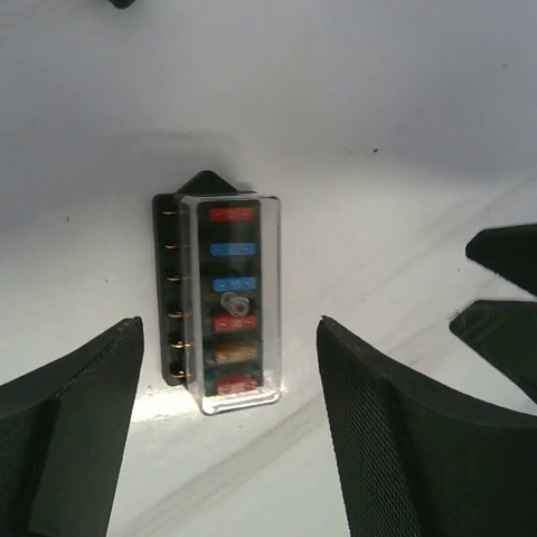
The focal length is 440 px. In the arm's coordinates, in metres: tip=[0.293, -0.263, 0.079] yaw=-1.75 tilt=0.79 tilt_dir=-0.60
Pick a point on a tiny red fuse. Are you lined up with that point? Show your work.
Tiny red fuse: at (235, 213)
Where the gripper would land if lowered vertically: (165, 286)
Error right in the picture ≈ 0.024 m
Error up in the picture ≈ 0.035 m
Picture right, in the arm's axes = (cos(yaw), sin(yaw)) = (cos(-1.75), sin(-1.75)) = (-0.178, -0.984)
Picture up, in the arm's axes = (-sin(yaw), cos(yaw)) = (0.984, -0.178)
Move = error right × picture right + error up × picture up = 0.024 × (-0.178, -0.984) + 0.035 × (0.984, -0.178) = (0.030, -0.030) m
Target = tip + move = (0.293, -0.263) + (0.030, -0.030) = (0.323, -0.293) m
Length of the move = √(0.030² + (-0.030)²) = 0.042 m
Lined up (within 0.02 m)? 0.042 ≥ 0.02, so no
